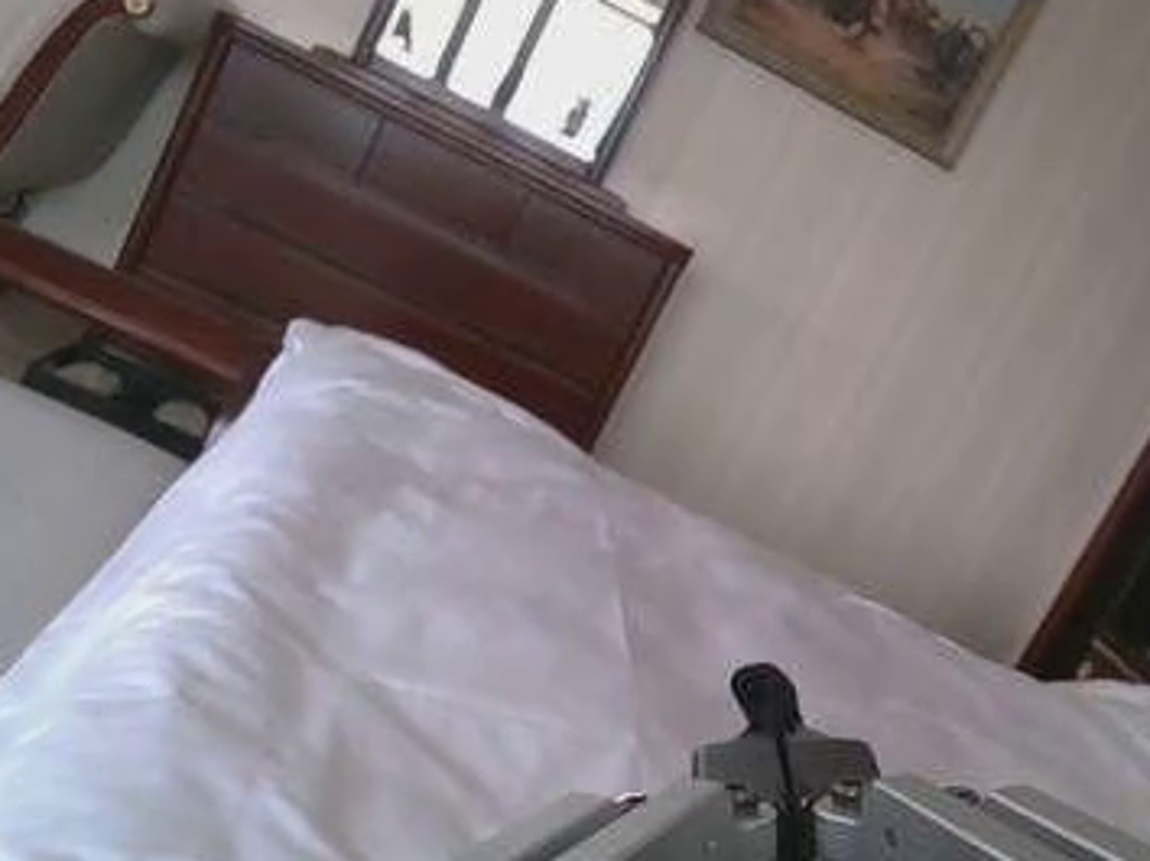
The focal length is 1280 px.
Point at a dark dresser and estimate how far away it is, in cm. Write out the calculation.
Position in the image: (319, 193)
Opposite edges: (170, 141), (647, 330)
Size in pixels = sqrt((647 - 170)**2 + (330 - 141)**2) = 513 px
Actual size ~ 114.6 cm
Depth = focal length * actual size / size in pixels = 1280 * 114.6 / 513 = 285.9 cm
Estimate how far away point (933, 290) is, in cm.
366.9
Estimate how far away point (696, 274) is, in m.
3.56
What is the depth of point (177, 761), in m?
0.58
